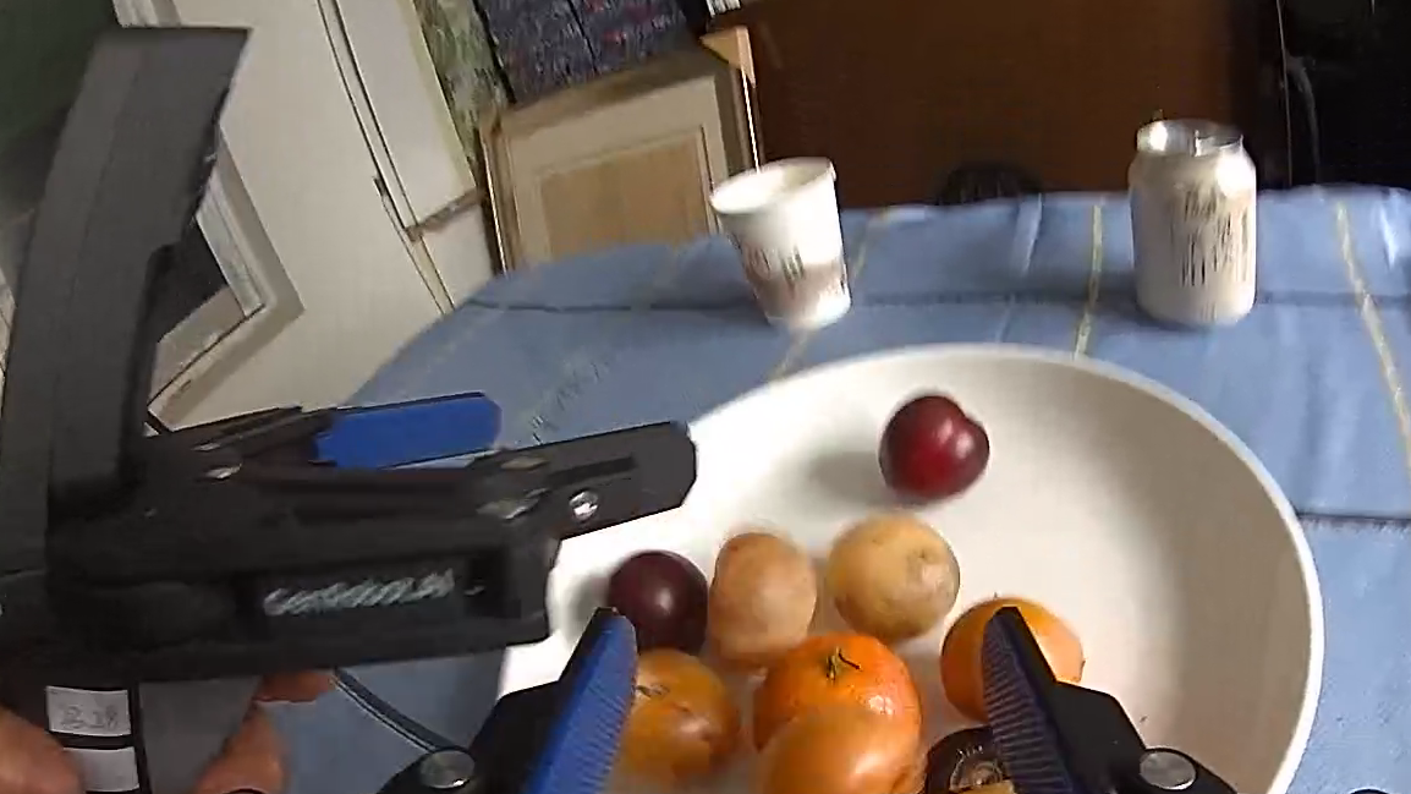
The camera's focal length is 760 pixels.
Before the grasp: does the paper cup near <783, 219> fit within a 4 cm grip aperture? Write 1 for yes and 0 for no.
0
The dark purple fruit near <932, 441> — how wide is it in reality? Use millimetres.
37 mm
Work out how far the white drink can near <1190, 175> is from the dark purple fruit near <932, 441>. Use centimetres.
17.9 cm
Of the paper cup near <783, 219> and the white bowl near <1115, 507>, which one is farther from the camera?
The paper cup
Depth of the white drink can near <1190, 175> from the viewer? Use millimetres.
298 mm
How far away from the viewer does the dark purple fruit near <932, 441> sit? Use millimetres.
267 mm
